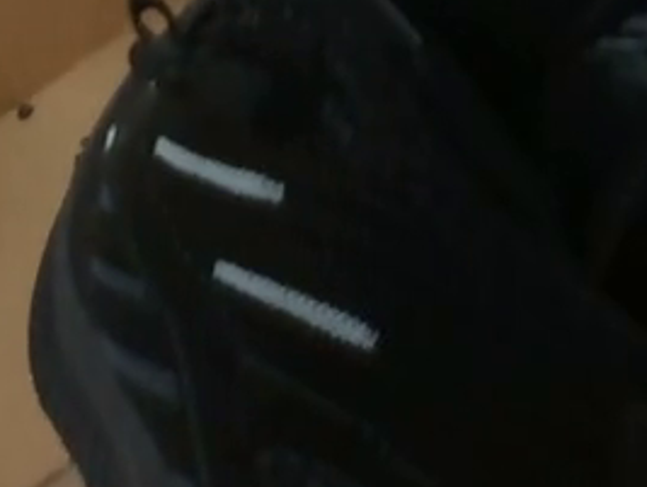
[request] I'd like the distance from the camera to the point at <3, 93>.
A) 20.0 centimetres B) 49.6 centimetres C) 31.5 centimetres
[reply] B) 49.6 centimetres
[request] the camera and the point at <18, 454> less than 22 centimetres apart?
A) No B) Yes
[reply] A) No
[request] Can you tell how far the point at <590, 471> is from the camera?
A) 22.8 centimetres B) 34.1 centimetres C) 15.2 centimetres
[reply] C) 15.2 centimetres
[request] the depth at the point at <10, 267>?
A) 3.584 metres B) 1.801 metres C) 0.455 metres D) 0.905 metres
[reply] C) 0.455 metres
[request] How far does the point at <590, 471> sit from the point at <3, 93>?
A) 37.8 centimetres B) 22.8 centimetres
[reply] A) 37.8 centimetres
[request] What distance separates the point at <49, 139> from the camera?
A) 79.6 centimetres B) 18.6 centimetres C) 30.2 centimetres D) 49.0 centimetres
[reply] D) 49.0 centimetres
